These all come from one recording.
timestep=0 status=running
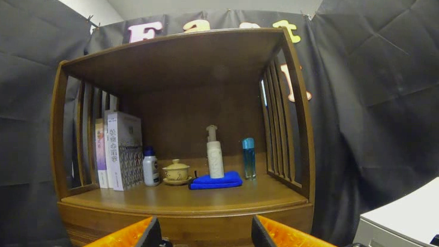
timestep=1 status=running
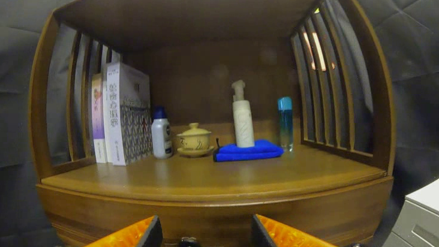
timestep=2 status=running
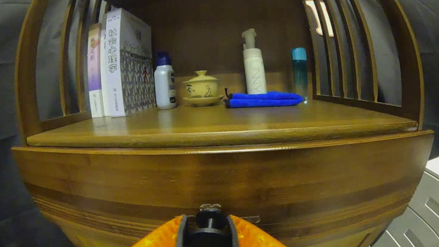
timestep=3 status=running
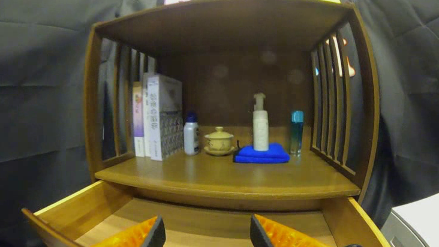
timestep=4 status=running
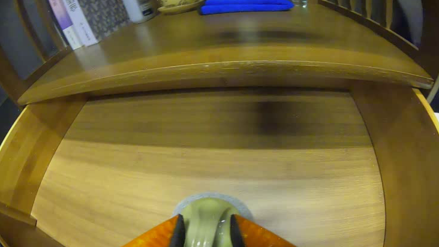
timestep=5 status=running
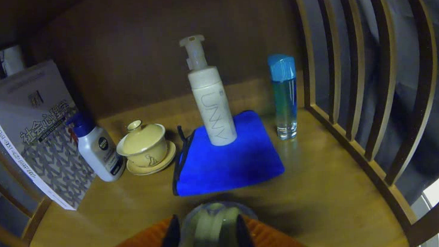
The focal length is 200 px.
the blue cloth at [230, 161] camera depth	10.2 inches
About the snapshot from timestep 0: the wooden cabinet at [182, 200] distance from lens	15.3 inches
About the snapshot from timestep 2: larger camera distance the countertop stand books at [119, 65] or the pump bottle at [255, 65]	The pump bottle
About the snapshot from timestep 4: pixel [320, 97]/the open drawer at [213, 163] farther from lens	Pixel [320, 97]
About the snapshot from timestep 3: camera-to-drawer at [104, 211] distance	13.5 inches
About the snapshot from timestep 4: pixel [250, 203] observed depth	6.7 inches
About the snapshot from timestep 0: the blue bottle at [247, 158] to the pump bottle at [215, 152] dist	3.9 inches
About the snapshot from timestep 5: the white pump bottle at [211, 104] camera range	10.6 inches
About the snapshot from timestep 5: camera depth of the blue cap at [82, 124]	9.3 inches
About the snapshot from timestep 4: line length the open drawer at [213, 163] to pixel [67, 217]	8.4 inches
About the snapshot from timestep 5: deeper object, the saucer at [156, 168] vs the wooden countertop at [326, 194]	The saucer
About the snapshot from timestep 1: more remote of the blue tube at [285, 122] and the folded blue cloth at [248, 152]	The blue tube
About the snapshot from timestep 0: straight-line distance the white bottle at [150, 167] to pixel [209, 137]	8.4 inches
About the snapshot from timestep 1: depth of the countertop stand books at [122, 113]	14.9 inches
